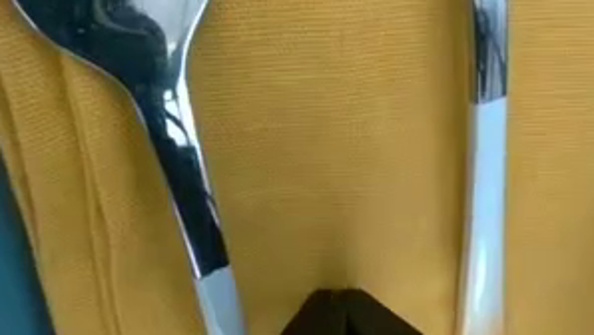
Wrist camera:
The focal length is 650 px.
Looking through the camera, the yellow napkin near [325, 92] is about 9.7 centimetres away.
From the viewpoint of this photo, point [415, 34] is 9.7 centimetres away.
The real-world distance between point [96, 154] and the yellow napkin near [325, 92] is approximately 3.4 centimetres.
